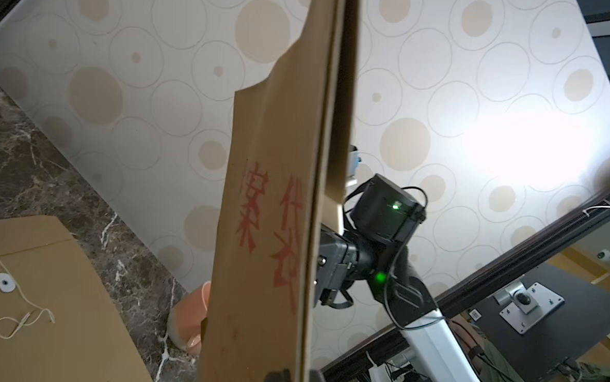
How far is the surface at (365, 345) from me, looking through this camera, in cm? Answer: approx. 85.7 centimetres
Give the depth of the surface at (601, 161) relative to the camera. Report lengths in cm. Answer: approx. 76.7 centimetres
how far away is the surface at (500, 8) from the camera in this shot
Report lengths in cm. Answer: approx. 67.2 centimetres
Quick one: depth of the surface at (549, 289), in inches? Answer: approx. 31.8 inches
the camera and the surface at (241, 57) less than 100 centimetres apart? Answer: yes
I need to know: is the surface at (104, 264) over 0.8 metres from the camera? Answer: no
